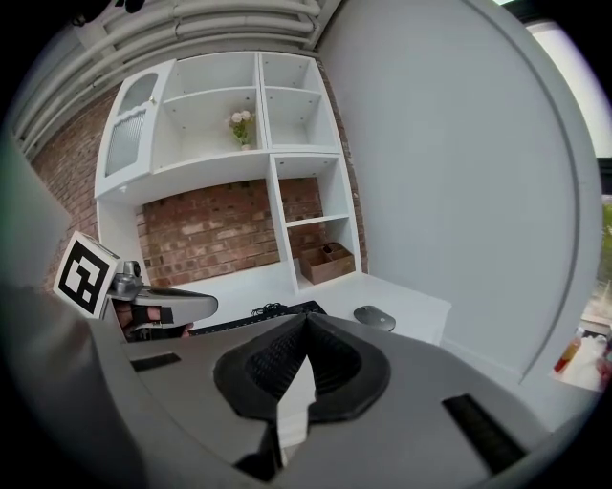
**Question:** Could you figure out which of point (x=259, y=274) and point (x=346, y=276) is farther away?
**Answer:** point (x=259, y=274)

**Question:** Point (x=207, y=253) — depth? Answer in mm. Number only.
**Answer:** 650

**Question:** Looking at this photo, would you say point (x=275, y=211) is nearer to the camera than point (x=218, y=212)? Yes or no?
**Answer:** Yes

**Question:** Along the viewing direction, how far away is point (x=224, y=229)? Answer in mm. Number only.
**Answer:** 673

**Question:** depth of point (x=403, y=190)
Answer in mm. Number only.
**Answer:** 575

